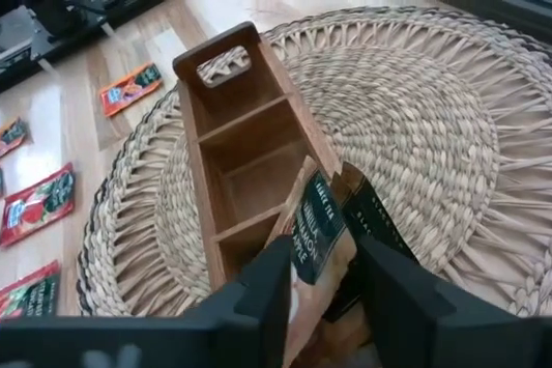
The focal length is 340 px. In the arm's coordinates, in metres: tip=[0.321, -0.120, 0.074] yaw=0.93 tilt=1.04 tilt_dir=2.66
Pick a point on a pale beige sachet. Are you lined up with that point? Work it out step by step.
Pale beige sachet: at (312, 244)
Going straight down, the gripper lands at: (323, 246)
Offset right in the image ≈ -0.002 m
Offset up in the image ≈ -0.003 m
Image right, in the arm's axes = (cos(yaw), sin(yaw)) = (cos(0.93), sin(0.93)) = (0.598, 0.802)
Image up, in the arm's axes = (-sin(yaw), cos(yaw)) = (-0.802, 0.598)
Move = offset right · image right + offset up · image up = -0.002 · (0.598, 0.802) + (-0.003) · (-0.802, 0.598) = (0.001, -0.003) m
New position = tip + move = (0.321, -0.120) + (0.001, -0.003) = (0.322, -0.123) m
Length of the move = √(0.001² + (-0.003)²) = 0.003 m
Lined up (within 0.02 m)? 0.003 < 0.02, so yes
